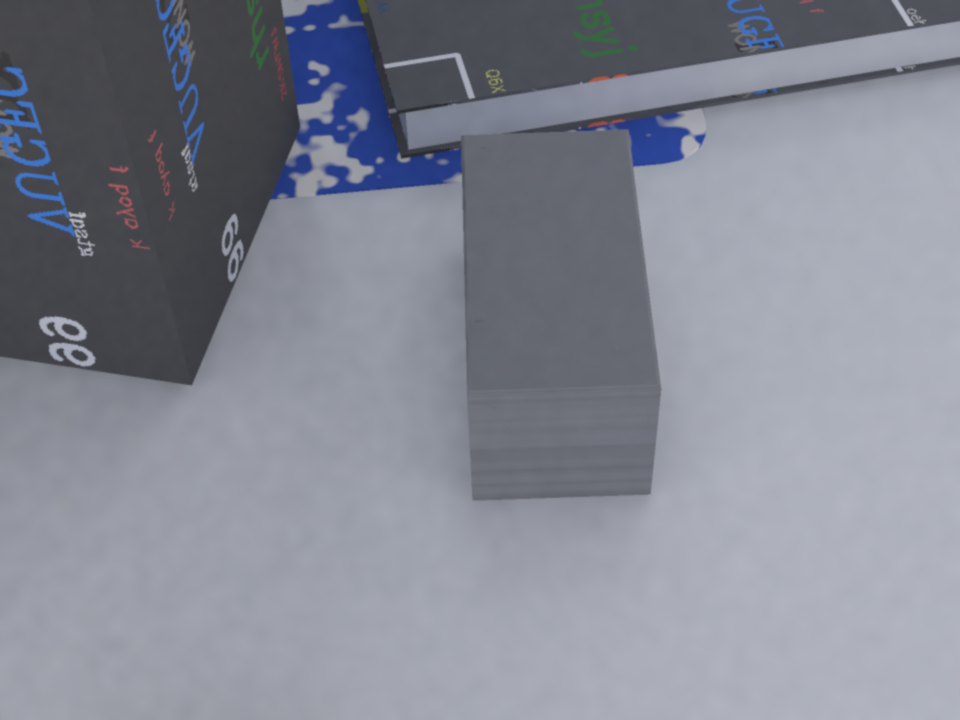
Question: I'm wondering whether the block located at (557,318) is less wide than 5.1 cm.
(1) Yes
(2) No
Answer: 1

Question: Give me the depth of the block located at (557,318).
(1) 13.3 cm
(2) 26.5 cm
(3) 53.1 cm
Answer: 2

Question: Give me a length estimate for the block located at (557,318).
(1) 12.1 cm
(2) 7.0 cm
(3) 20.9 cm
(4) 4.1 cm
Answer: 2

